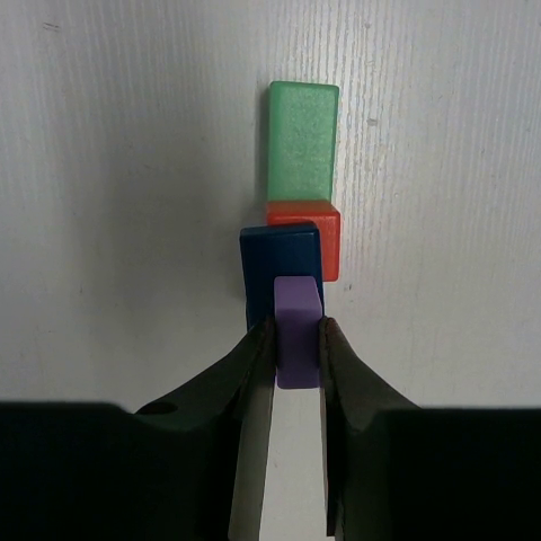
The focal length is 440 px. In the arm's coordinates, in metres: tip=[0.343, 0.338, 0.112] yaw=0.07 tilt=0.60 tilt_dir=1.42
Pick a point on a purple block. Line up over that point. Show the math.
Purple block: pixel (299, 307)
Going straight down, the gripper lands at: (299, 326)
Error right in the image ≈ -0.001 m
Error up in the image ≈ 0.009 m
Image right, in the arm's axes = (cos(yaw), sin(yaw)) = (cos(0.07), sin(0.07)) = (0.998, 0.070)
Image up, in the arm's axes = (-sin(yaw), cos(yaw)) = (-0.070, 0.998)
Move = error right × image right + error up × image up = -0.001 × (0.998, 0.070) + 0.009 × (-0.070, 0.998) = (-0.002, 0.009) m
New position = tip + move = (0.343, 0.338) + (-0.002, 0.009) = (0.341, 0.347) m
Distance to move = √((-0.002)² + 0.009²) = 0.009 m
Lined up already (within 0.02 m)? 0.009 < 0.02, so yes
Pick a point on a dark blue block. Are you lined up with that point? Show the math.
Dark blue block: pixel (274, 250)
Going straight down, the gripper lands at: (299, 326)
Error right in the image ≈ -0.007 m
Error up in the image ≈ 0.021 m
Image right, in the arm's axes = (cos(yaw), sin(yaw)) = (cos(0.07), sin(0.07)) = (0.998, 0.070)
Image up, in the arm's axes = (-sin(yaw), cos(yaw)) = (-0.070, 0.998)
Move = error right × image right + error up × image up = -0.007 × (0.998, 0.070) + 0.021 × (-0.070, 0.998) = (-0.008, 0.020) m
New position = tip + move = (0.343, 0.338) + (-0.008, 0.020) = (0.335, 0.358) m
Distance to move = √((-0.008)² + 0.020²) = 0.022 m
Lined up (within 0.02 m)? 0.022 ≥ 0.02, so no
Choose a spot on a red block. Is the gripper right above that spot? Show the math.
Red block: pixel (321, 213)
Going straight down, the gripper lands at: (299, 326)
Error right in the image ≈ 0.013 m
Error up in the image ≈ 0.031 m
Image right, in the arm's axes = (cos(yaw), sin(yaw)) = (cos(0.07), sin(0.07)) = (0.998, 0.070)
Image up, in the arm's axes = (-sin(yaw), cos(yaw)) = (-0.070, 0.998)
Move = error right × image right + error up × image up = 0.013 × (0.998, 0.070) + 0.031 × (-0.070, 0.998) = (0.011, 0.032) m
New position = tip + move = (0.343, 0.338) + (0.011, 0.032) = (0.354, 0.370) m
Distance to move = √(0.011² + 0.032²) = 0.034 m
Lined up (within 0.02 m)? 0.034 ≥ 0.02, so no
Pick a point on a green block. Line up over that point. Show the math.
Green block: pixel (303, 109)
Going straight down, the gripper lands at: (299, 326)
Error right in the image ≈ 0.009 m
Error up in the image ≈ 0.073 m
Image right, in the arm's axes = (cos(yaw), sin(yaw)) = (cos(0.07), sin(0.07)) = (0.998, 0.070)
Image up, in the arm's axes = (-sin(yaw), cos(yaw)) = (-0.070, 0.998)
Move = error right × image right + error up × image up = 0.009 × (0.998, 0.070) + 0.073 × (-0.070, 0.998) = (0.004, 0.073) m
New position = tip + move = (0.343, 0.338) + (0.004, 0.073) = (0.347, 0.411) m
Distance to move = √(0.004² + 0.073²) = 0.073 m
Lined up already (within 0.02 m)? 0.073 ≥ 0.02, so no
